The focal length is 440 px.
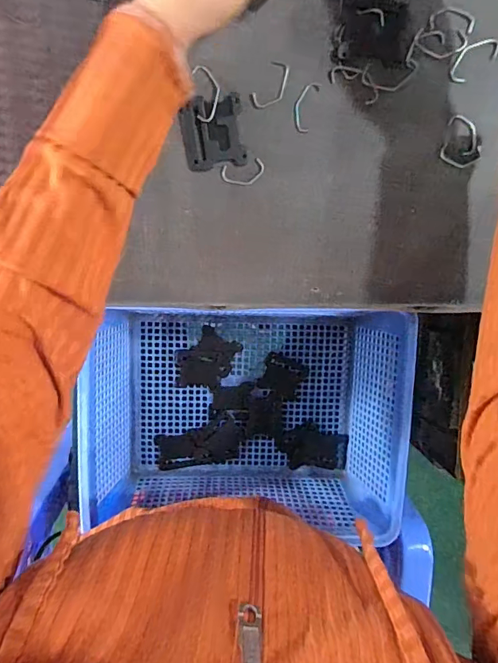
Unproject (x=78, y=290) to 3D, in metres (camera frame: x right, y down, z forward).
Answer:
(-0.096, -0.023, 0.246)

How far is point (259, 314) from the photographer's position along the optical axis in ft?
1.572

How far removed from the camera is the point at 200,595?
21.6 cm

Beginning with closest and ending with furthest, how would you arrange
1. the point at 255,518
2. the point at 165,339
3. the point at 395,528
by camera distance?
the point at 255,518 < the point at 395,528 < the point at 165,339

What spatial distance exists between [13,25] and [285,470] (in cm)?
48.1

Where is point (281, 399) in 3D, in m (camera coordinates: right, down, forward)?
(0.037, 0.079, 0.504)

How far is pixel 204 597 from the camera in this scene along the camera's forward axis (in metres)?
0.215

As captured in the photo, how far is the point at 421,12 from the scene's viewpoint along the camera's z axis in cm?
32.5

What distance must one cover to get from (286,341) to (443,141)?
0.244 meters

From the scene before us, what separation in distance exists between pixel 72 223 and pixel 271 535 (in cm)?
21.3

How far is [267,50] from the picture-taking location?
32.0 centimetres

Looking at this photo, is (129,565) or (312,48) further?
(312,48)

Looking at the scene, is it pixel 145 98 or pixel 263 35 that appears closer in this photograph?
pixel 145 98

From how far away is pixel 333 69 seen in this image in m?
0.325

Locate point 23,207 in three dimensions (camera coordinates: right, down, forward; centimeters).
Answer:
(-12.0, -6.6, 23.0)

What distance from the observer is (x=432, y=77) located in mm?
333

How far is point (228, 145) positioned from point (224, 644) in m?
0.310

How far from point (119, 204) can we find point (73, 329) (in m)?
0.079

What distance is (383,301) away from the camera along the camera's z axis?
0.364 metres

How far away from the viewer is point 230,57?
1.045ft

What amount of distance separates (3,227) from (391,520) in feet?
1.342

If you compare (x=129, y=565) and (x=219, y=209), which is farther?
(x=219, y=209)

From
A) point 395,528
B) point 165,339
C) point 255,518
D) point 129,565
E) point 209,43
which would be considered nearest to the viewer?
point 129,565
